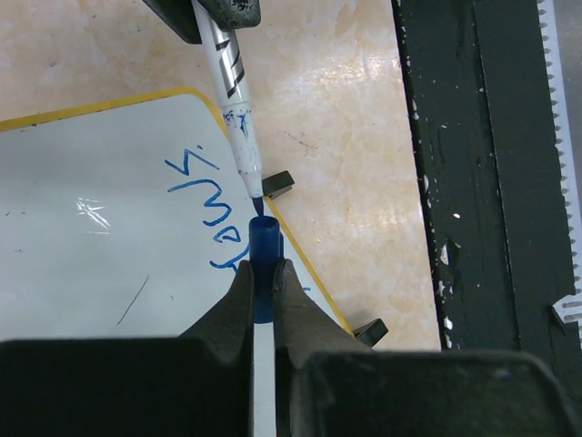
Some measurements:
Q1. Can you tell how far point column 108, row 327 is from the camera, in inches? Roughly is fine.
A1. 8

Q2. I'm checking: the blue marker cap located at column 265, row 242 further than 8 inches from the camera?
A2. nope

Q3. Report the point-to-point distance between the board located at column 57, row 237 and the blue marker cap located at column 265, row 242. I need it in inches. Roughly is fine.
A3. 5

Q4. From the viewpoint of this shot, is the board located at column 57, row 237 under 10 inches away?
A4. yep

